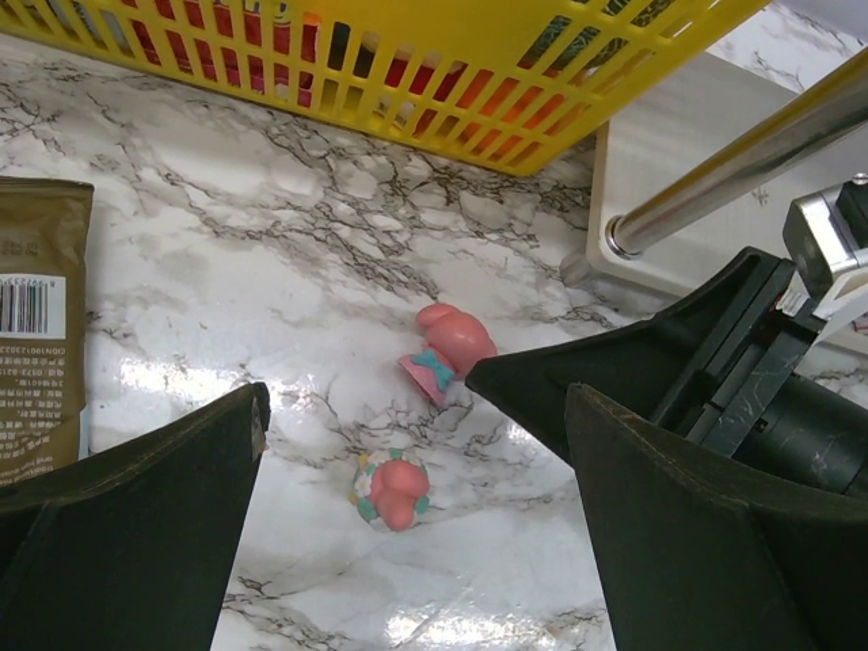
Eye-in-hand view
Relative to my fingertips, how far to the side is the pink figurine at (459, 342) in mm? Reply in plain English.
With respect to the gripper tips, the lateral displacement of the pink figurine at (459, 342) is 19 millimetres right.

Relative to my fingertips, how far to the side is the brown pouch in mm? Reply in plain English.
With respect to the gripper tips, the lateral displacement of the brown pouch is 201 millimetres left.

Along the approach vector, what's the offset from the TCP to the brown pouch in mm? Reply in plain English.
Moving straight along its axis, the tool tip reaches the level of the brown pouch after 145 millimetres.

Advance the TCP 300 millimetres along its approach direction: would it remain short of the pink figurine at (459, 342)? Reply YES or NO.
NO.

